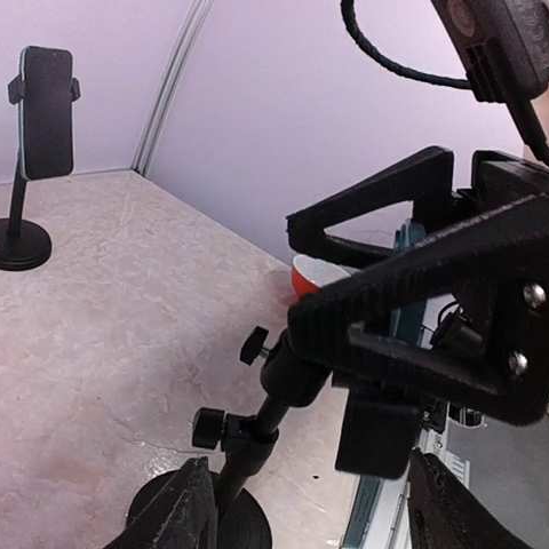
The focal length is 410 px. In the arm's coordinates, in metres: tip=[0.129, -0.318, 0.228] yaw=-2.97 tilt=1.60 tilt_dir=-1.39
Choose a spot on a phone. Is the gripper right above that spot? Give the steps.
Phone: pixel (45, 108)
Where the gripper would land: below the image
Offset right in the image ≈ -0.295 m
Offset up in the image ≈ 0.319 m
Image right, in the arm's axes = (cos(yaw), sin(yaw)) = (cos(-2.97), sin(-2.97)) = (-0.985, -0.171)
Image up, in the arm's axes = (-sin(yaw), cos(yaw)) = (0.171, -0.985)
Move = offset right × image right + offset up × image up = -0.295 × (-0.985, -0.171) + 0.319 × (0.171, -0.985) = (0.345, -0.264) m
New position = tip + move = (0.129, -0.318) + (0.345, -0.264) = (0.474, -0.582) m
Length of the move = √(0.345² + (-0.264)²) = 0.434 m
Lined up (within 0.02 m)? 0.434 ≥ 0.02, so no
